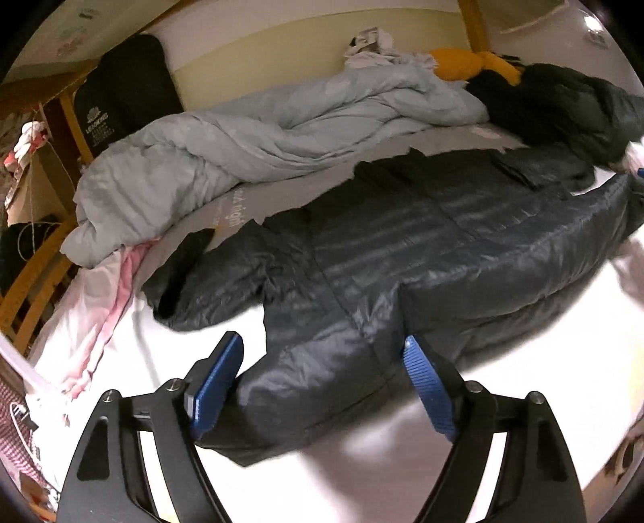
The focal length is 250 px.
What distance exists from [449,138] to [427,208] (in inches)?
16.93

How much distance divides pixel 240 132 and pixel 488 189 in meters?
0.56

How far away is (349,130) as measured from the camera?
608 mm

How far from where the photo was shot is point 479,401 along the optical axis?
61 millimetres

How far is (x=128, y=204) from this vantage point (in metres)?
0.50

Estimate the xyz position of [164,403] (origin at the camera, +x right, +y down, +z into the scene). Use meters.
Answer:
(-0.051, 0.044, 0.061)

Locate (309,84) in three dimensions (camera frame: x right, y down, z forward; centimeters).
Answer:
(-3.2, -55.7, 59.3)

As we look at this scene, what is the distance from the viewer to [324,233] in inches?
14.76

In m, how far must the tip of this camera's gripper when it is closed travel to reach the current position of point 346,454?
0.12

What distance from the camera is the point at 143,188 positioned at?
525 mm

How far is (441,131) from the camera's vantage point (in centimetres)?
63.4

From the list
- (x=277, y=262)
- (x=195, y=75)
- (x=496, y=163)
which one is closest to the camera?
(x=277, y=262)

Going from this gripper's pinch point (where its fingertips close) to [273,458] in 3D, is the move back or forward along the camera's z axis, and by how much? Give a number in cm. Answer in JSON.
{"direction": "forward", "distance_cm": 4.0}

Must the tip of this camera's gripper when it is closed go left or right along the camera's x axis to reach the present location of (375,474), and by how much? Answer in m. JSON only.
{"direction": "right", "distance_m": 0.044}

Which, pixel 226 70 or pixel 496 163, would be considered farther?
pixel 226 70

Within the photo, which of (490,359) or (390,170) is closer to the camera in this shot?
(490,359)

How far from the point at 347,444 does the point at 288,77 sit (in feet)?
3.66

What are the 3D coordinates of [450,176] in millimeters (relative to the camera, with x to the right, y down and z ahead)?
(238, -170, 383)

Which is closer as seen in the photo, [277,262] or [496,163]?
[277,262]

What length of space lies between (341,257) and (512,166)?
386mm

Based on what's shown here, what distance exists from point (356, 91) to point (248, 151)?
35.8 centimetres

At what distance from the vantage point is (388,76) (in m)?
0.55

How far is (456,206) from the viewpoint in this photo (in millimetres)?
326

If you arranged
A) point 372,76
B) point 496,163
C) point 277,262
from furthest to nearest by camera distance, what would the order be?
1. point 372,76
2. point 496,163
3. point 277,262

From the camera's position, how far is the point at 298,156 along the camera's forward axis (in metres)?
0.56

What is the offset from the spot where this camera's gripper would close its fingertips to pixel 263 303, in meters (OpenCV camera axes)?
(-0.071, 0.009, 0.174)

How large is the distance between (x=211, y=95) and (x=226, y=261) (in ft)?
2.77
